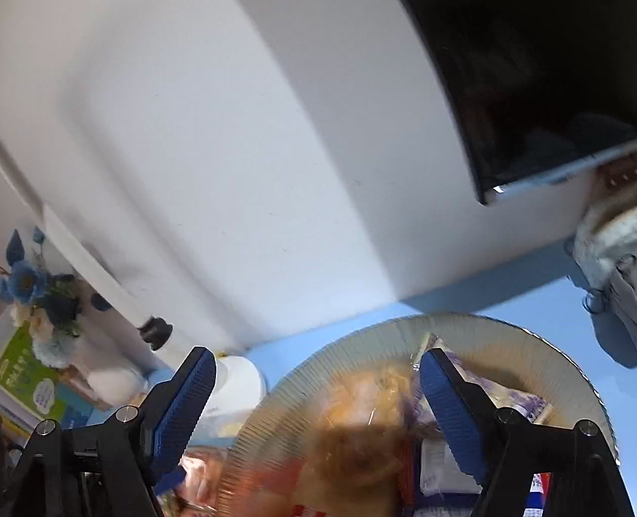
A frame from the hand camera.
the depth at point (442, 492) in millimetres? A rough figure will do. Tell me briefly.
114 mm, roughly.
In this image, is point (423, 423) over 400 mm away from the camera? Answer yes or no.
no
How far would I have to move to get from point (423, 423) to point (98, 406) in a straight line in millimetres? A rough figure will do. Answer in a sentence.
I get 629 mm.
distance from camera to point (139, 163) in millimetres? A rough figure will do. Answer in a sentence.
It's 261 mm away.
How much extra distance from the camera does point (98, 406) have compared with point (488, 169) in millimetres? A rough figure will do. Tell me briefly.
Roughly 317 mm.
Along the viewing direction, how far away is point (532, 230) in millimetres? A rough figure will do. Tell me briefly.
Roughly 282 mm.
Point (365, 76) is how far from the camera in millimetres? A rough figure will do. Tell me briefly.
About 210 mm.
Any idea how far point (488, 169) is from point (442, 492) in millimetres? A rough figure will do. Tell me briefly.
173 mm
